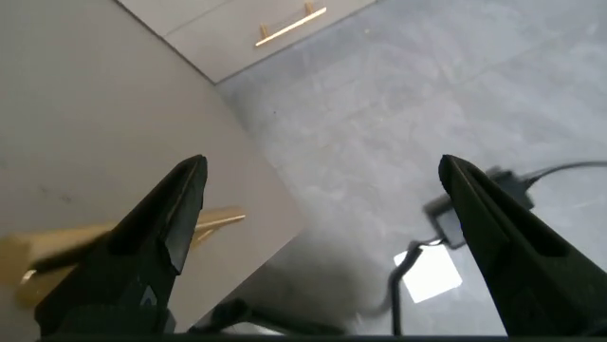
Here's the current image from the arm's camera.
Operator: Say how far the spot at pixel (325, 185) is from the spot at pixel (334, 98).
Options: 228 millimetres | 338 millimetres
Robot: 228 millimetres
Operator: camera to the spot at pixel (334, 98) distance pls
Options: 325 millimetres | 1270 millimetres | 512 millimetres | 807 millimetres
Robot: 807 millimetres
Operator: How much distance separates the camera from the spot at pixel (435, 25)?
Options: 6830 millimetres | 797 millimetres | 1631 millimetres | 3337 millimetres
Robot: 797 millimetres
Operator: Depth estimate for the spot at pixel (485, 90), please.
Options: 763 millimetres | 370 millimetres | 1575 millimetres
Robot: 763 millimetres
Operator: For the log: distance between the spot at pixel (435, 25) and the spot at pixel (485, 90)?
Options: 53 millimetres | 105 millimetres | 210 millimetres | 417 millimetres
Robot: 210 millimetres
Operator: Please report the distance between the lens and the spot at pixel (325, 185).
Options: 506 millimetres | 776 millimetres | 1190 millimetres | 1823 millimetres
Robot: 776 millimetres
